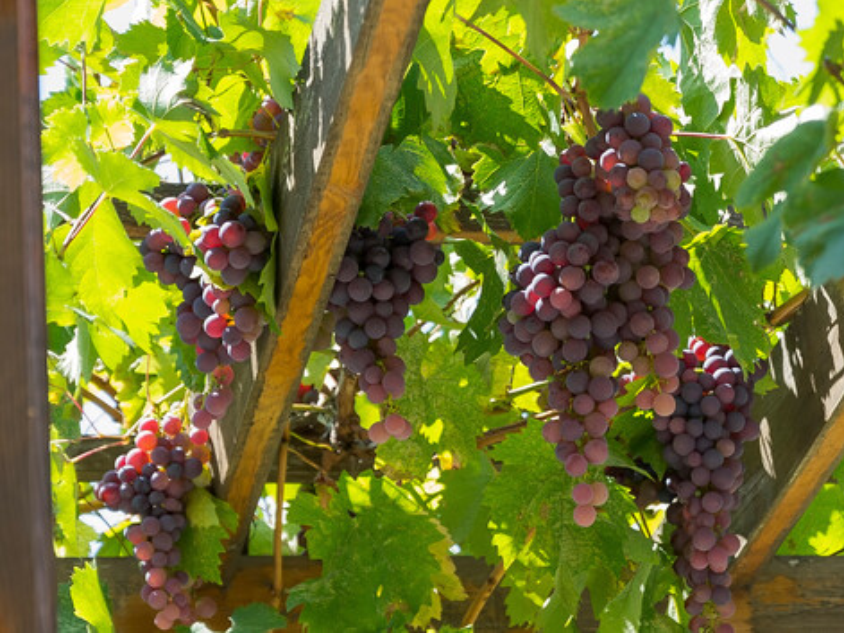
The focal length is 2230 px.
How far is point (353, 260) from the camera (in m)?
1.530
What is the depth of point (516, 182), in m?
1.572
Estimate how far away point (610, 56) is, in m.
1.159
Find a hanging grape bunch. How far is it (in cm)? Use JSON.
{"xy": [599, 294], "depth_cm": 148.6}
